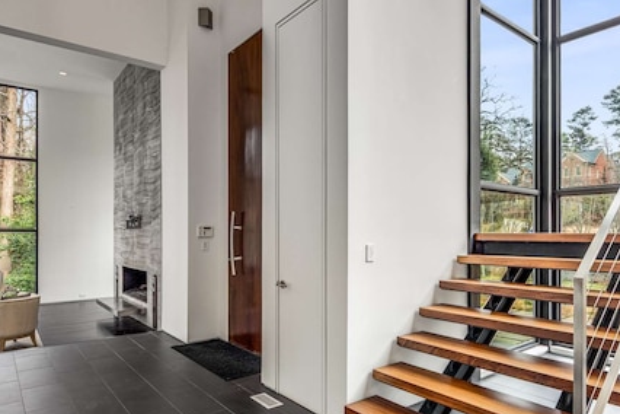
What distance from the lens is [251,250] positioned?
4.67m

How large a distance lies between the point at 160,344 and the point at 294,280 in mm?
2514

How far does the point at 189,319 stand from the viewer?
196 inches

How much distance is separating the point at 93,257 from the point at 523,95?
865cm

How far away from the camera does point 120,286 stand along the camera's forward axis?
295 inches

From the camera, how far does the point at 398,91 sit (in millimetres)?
3209

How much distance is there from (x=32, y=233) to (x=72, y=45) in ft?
17.7

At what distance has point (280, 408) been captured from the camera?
311 centimetres

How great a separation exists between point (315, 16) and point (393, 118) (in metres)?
0.92

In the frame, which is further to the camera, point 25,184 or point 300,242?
point 25,184

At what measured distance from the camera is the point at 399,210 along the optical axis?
3.17m

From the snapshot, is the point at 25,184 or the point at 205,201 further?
the point at 25,184

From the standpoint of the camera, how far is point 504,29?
183 inches

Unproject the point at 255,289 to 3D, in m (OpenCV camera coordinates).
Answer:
(-0.58, 0.89, 4.57)

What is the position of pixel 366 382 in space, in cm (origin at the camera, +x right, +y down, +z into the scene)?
(39, 121, 286)

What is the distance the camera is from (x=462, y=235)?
3.76 metres

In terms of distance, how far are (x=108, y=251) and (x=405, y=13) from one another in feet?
27.4

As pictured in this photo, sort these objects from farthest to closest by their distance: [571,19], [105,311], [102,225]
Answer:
[102,225] → [105,311] → [571,19]

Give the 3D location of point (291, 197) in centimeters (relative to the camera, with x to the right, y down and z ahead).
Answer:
(-14, -7, 338)

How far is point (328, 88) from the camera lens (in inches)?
120

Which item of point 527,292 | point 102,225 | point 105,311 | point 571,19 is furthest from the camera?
point 102,225

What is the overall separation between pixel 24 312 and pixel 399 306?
4.72 meters

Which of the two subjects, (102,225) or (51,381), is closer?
(51,381)
